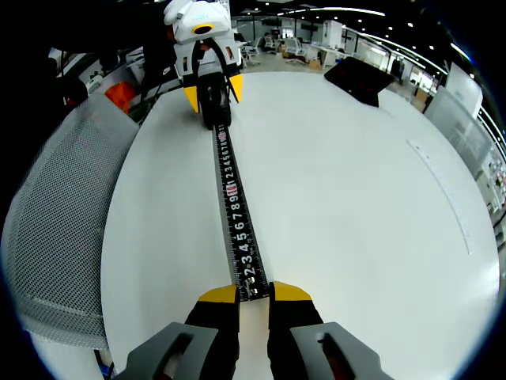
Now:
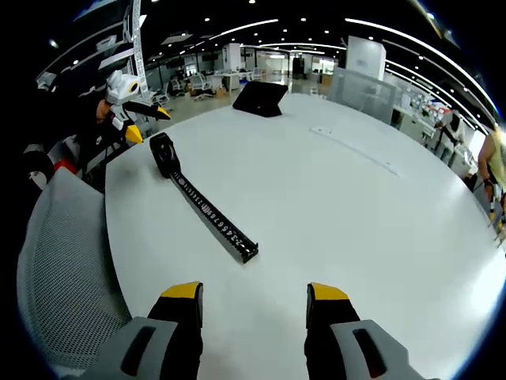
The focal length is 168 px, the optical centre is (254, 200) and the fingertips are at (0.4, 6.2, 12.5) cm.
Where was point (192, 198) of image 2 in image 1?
[222, 167]
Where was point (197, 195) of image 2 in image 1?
[231, 163]
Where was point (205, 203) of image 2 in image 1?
[235, 181]
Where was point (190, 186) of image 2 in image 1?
[228, 147]
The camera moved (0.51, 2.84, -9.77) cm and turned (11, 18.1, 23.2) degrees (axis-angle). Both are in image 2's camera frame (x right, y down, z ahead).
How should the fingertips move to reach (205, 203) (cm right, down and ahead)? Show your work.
Same point in image 1: (235, 181)
Lens distortion: small
With the camera's turn undone = (235, 181) rotated by (-11, -18.1, -23.2) degrees = (179, 234)
Disparity in y = 234 − 203 = 31 px
Pixels from centre = 234 − 200 = 34 px
Depth = (focal length × move down − pixels from centre × move ahead) ÷ disparity = (168 × 2.84 − 34 × (-9.77)) ÷ 31 = (477.12 − (-332.18)) ÷ 31 = 809.3 ÷ 31 = 26.1 cm
Right of the camera ≈ -7.8 cm
Down from the camera ≈ 0.5 cm
Offset = (right, down, depth) − fingertips = (-7.8, 0.5, 26.1) − (0.4, 6.2, 12.5) = (-8.2, -5.7, 13.6) cm
Would closing now pinch that exact spot? no
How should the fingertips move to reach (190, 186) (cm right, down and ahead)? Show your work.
Same point in image 1: (228, 147)
Lens distortion: too large to triangulate
Depth ≈ 29.0 cm
Right of the camera ≈ -11.8 cm
Down from the camera ≈ -2.6 cm
Offset = (right, down, depth) − fingertips = (-11.8, -2.6, 29.0) − (0.4, 6.2, 12.5) = (-12.2, -8.8, 16.5) cm
Would closing now pinch that exact spot? no
